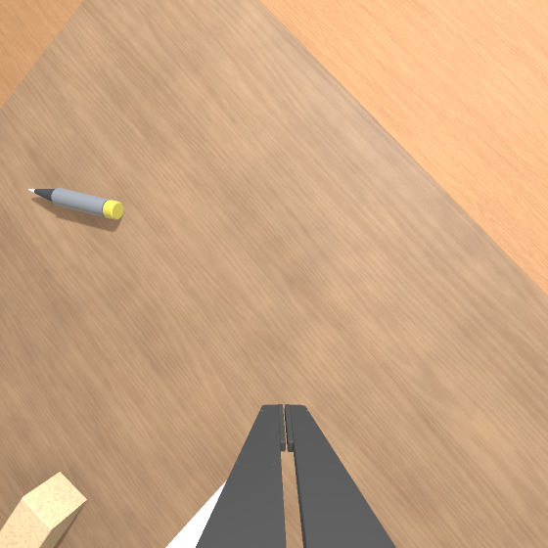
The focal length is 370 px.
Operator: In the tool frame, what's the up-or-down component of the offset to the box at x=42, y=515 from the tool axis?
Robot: 15.4 cm down
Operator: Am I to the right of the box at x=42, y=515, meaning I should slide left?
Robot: Yes
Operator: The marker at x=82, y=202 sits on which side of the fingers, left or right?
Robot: Left
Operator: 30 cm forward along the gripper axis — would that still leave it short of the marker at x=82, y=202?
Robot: No
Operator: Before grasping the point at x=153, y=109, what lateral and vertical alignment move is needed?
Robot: 9.7 cm to the left, 15.9 cm up
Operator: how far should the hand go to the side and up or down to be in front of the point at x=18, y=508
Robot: 20.6 cm to the left, 15.1 cm down
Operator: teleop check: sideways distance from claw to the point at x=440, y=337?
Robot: 10.9 cm to the right
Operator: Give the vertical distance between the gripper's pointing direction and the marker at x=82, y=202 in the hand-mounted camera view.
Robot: 8.6 cm up
